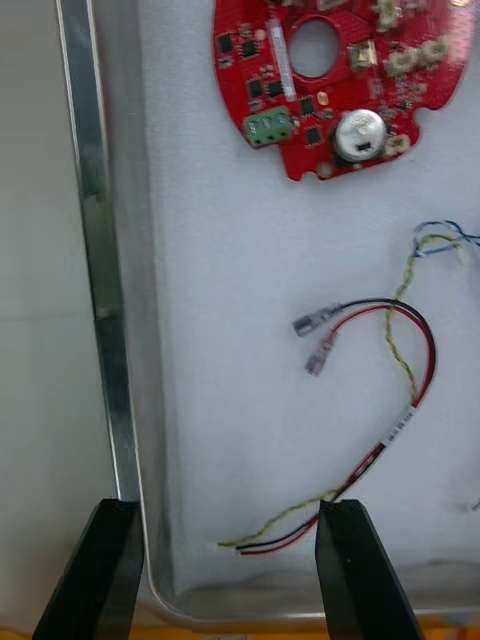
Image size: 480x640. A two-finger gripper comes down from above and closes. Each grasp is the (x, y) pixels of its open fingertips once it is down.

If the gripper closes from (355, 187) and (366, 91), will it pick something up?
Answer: Yes

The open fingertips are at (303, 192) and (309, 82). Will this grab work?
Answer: No

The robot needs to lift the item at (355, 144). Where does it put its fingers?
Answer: [[316, 101], [391, 179]]

